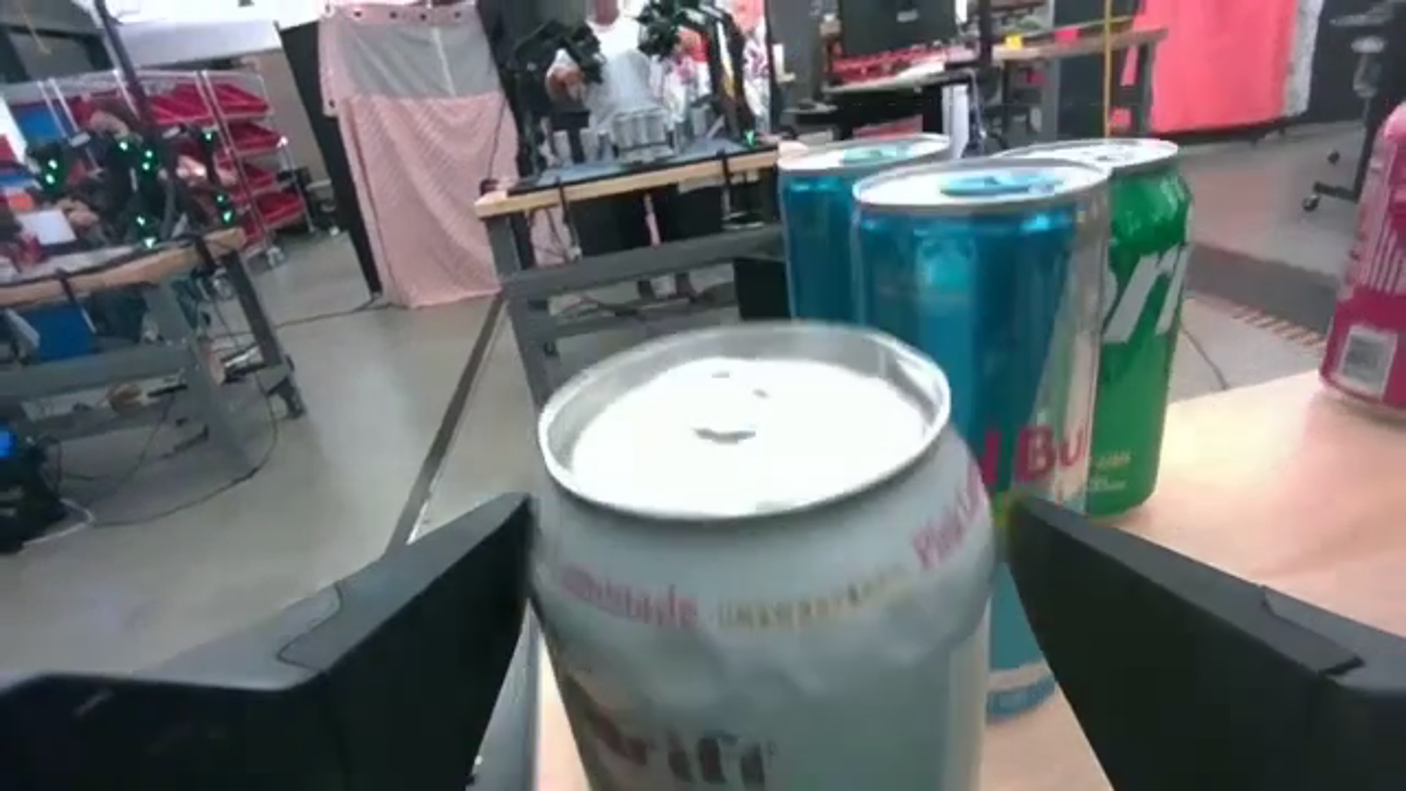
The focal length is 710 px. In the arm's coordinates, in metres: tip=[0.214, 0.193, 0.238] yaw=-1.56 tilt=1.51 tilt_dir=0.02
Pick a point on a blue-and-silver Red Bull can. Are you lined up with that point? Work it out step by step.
Blue-and-silver Red Bull can: pixel (978, 229)
Going straight down, the gripper lands at: (774, 526)
Gap right in the image ≈ 0.044 m
Gap up in the image ≈ 0.044 m
Image right, in the arm's axes = (cos(yaw), sin(yaw)) = (cos(-1.56), sin(-1.56)) = (0.011, -1.000)
Image up, in the arm's axes = (-sin(yaw), cos(yaw)) = (1.000, 0.011)
Move = gap right × image right + gap up × image up = 0.044 × (0.011, -1.000) + 0.044 × (1.000, 0.011) = (0.044, -0.044) m
Target = tip + move = (0.214, 0.193) + (0.044, -0.044) = (0.258, 0.149) m
Length of the move = √(0.044² + (-0.044)²) = 0.062 m
Lined up (within 0.02 m)? 0.062 ≥ 0.02, so no
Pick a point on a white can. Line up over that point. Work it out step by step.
White can: pixel (770, 552)
Going straight down, the gripper lands at: (774, 526)
Gap right in the image ≈ -0.001 m
Gap up in the image ≈ -0.029 m
Image right, in the arm's axes = (cos(yaw), sin(yaw)) = (cos(-1.56), sin(-1.56)) = (0.011, -1.000)
Image up, in the arm's axes = (-sin(yaw), cos(yaw)) = (1.000, 0.011)
Move = gap right × image right + gap up × image up = -0.001 × (0.011, -1.000) + (-0.029) × (1.000, 0.011) = (-0.029, 0.001) m
Target = tip + move = (0.214, 0.193) + (-0.029, 0.001) = (0.185, 0.194) m
Length of the move = √((-0.029)² + 0.001²) = 0.029 m
Lined up already (within 0.02 m)? 0.029 ≥ 0.02, so no
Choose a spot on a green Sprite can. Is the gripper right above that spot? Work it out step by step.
Green Sprite can: pixel (1145, 277)
Going straight down, the gripper lands at: (774, 526)
Gap right in the image ≈ 0.119 m
Gap up in the image ≈ 0.113 m
Image right, in the arm's axes = (cos(yaw), sin(yaw)) = (cos(-1.56), sin(-1.56)) = (0.011, -1.000)
Image up, in the arm's axes = (-sin(yaw), cos(yaw)) = (1.000, 0.011)
Move = gap right × image right + gap up × image up = 0.119 × (0.011, -1.000) + 0.113 × (1.000, 0.011) = (0.114, -0.118) m
Target = tip + move = (0.214, 0.193) + (0.114, -0.118) = (0.328, 0.075) m
Length of the move = √(0.114² + (-0.118)²) = 0.164 m
Lined up (within 0.02 m)? 0.164 ≥ 0.02, so no
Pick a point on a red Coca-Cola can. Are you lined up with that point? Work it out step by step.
Red Coca-Cola can: pixel (1365, 361)
Going straight down, the gripper lands at: (774, 526)
Gap right in the image ≈ 0.241 m
Gap up in the image ≈ 0.165 m
Image right, in the arm's axes = (cos(yaw), sin(yaw)) = (cos(-1.56), sin(-1.56)) = (0.011, -1.000)
Image up, in the arm's axes = (-sin(yaw), cos(yaw)) = (1.000, 0.011)
Move = gap right × image right + gap up × image up = 0.241 × (0.011, -1.000) + 0.165 × (1.000, 0.011) = (0.168, -0.239) m
Target = tip + move = (0.214, 0.193) + (0.168, -0.239) = (0.382, -0.046) m
Length of the move = √(0.168² + (-0.239)²) = 0.292 m
Lined up (within 0.02 m)? 0.292 ≥ 0.02, so no
